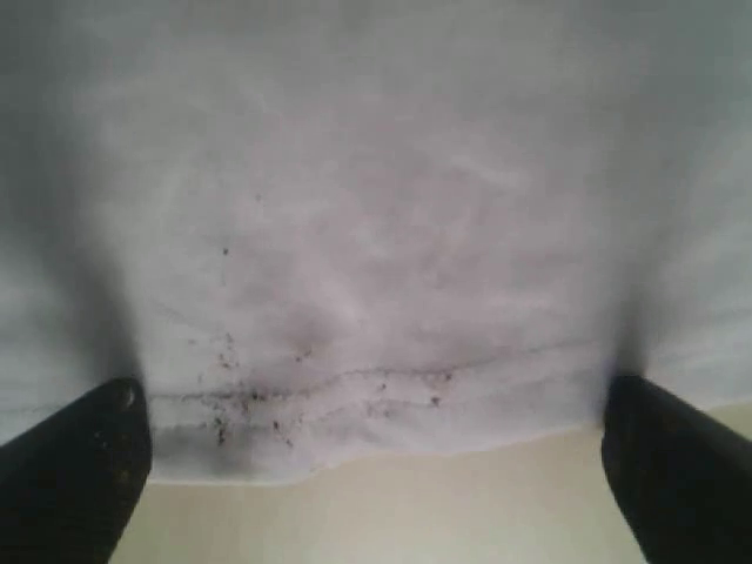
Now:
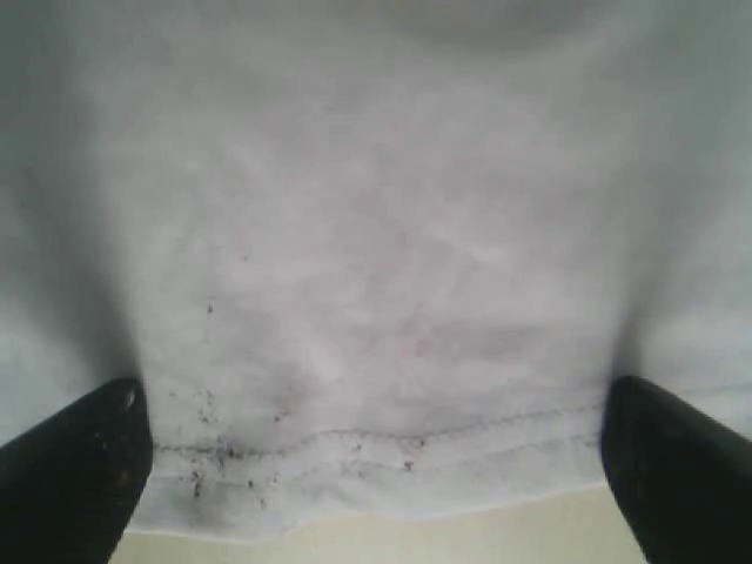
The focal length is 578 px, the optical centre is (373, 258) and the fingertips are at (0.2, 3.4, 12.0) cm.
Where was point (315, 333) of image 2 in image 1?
[333, 270]
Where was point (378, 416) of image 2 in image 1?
[401, 353]
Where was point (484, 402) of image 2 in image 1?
[509, 334]
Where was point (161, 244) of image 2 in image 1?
[168, 187]
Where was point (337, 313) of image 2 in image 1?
[355, 248]
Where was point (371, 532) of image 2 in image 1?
[401, 469]
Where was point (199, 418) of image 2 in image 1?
[219, 364]
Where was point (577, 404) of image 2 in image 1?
[602, 333]
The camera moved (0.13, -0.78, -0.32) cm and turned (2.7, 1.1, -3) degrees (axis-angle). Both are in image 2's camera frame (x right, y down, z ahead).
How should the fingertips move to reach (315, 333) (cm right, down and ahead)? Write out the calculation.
Match in image 1: (333, 270)
Lens distortion: small
Without the rotation = (333, 270) rotated by (-2.7, -1.1, 3) degrees = (320, 295)
Parallax in y = 295 − 333 = -38 px
Pixels from centre = 295 − 258 = 37 px
Depth = (focal length × move down − pixels from centre × move ahead) / parallax = (578 × (-0.78) − 37 × (-0.32)) / (-38) = (-450.84 − (-11.84)) / (-38) = -439 / (-38) = 11.6 cm
Right of the camera = (x − centre x) × depth / focal length = (315 − 373) × 11.6 / 578 = -1.2 cm
Down from the camera = (y − centre y) × depth / focal length = (333 − 258) × 11.6 / 578 = 1.5 cm
Offset = (right, down, depth) − fingertips = (-1.2, 1.5, 11.6) − (0.2, 3.4, 12.0) = (-1.4, -1.9, -0.4) cm
Between the fingers? no
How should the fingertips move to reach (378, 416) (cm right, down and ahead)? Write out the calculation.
Match in image 1: (401, 353)
Lens distortion: small
Without the rotation = (401, 353) rotated by (-2.7, -1.1, 3) degrees = (384, 382)
Parallax in y = 382 − 416 = -34 px
Pixels from centre = 382 − 258 = 124 px
Depth = (focal length × move down − pixels from centre × move ahead) / parallax = (578 × (-0.78) − 124 × (-0.32)) / (-34) = (-450.84 − (-39.68)) / (-34) = -411.16 / (-34) = 12.1 cm
Right of the camera = (x − centre x) × depth / focal length = (378 − 373) × 12.1 / 578 = 0.1 cm
Down from the camera = (y − centre y) × depth / focal length = (416 − 258) × 12.1 / 578 = 3.3 cm
Offset = (right, down, depth) − fingertips = (0.1, 3.3, 12.1) − (0.2, 3.4, 12.0) = (-0.1, -0.1, 0.1) cm
Between the fingers? yes
